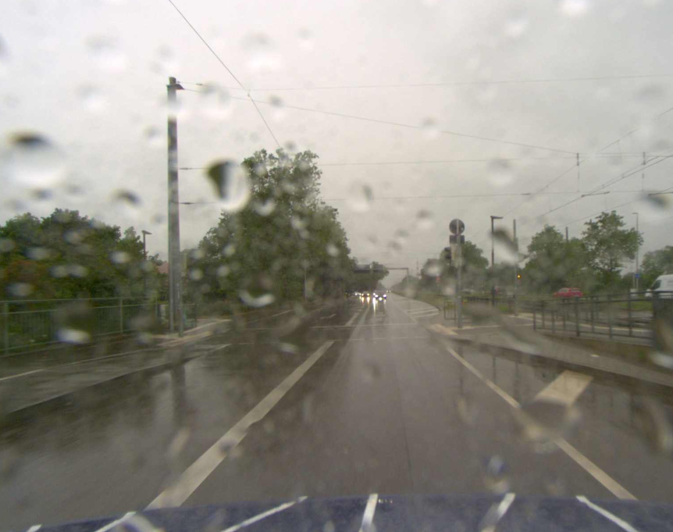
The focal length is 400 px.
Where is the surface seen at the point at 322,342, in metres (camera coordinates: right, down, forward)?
(-0.38, 2.54, 13.42)

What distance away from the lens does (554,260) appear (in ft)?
206

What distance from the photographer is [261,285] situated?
32578 millimetres

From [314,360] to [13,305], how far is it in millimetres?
8792

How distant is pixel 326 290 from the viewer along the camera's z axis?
226 ft

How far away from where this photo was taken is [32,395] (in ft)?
22.8

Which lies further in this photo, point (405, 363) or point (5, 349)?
point (5, 349)

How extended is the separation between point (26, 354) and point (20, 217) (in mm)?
41303

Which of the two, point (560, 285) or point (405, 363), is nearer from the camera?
point (405, 363)

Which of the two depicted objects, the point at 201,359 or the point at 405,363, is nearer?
the point at 405,363

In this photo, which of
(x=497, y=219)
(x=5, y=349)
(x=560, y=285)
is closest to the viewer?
(x=5, y=349)

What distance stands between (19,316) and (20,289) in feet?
3.59

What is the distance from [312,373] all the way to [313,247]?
24696 mm

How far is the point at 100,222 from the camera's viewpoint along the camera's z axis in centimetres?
4790

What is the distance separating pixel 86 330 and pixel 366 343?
351 inches

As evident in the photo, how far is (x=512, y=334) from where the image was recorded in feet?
40.6

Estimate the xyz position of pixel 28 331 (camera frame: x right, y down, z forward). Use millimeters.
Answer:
(-7890, 1726, 11274)

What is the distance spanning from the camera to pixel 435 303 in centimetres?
3426

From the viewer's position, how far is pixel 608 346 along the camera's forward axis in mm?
7787

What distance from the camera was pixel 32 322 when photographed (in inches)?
449

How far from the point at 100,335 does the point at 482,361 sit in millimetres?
13537

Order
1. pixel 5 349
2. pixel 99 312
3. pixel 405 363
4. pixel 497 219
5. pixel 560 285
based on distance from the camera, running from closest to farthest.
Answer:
1. pixel 405 363
2. pixel 5 349
3. pixel 99 312
4. pixel 497 219
5. pixel 560 285

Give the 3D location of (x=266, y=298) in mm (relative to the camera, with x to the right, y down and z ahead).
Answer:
(-5323, 2666, 33084)
